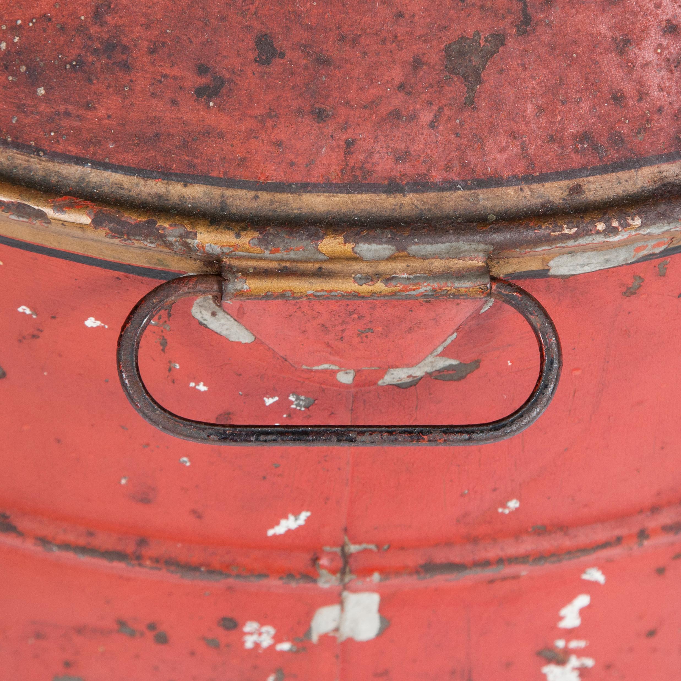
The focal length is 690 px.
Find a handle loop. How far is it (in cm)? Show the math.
Position in the image: (332, 432)
Edges: (120, 377), (553, 391)
Apparent size = sqrt((553 - 120)^2 + (391 - 377)^2) = 433 px
True size ≈ 10.2 cm
Distance from the camera = focal length * true size / apparent size = 690 * 10.2 / 433 = 16.3 cm
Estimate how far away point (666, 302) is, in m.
0.183
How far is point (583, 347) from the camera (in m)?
0.189
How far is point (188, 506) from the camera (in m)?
0.215
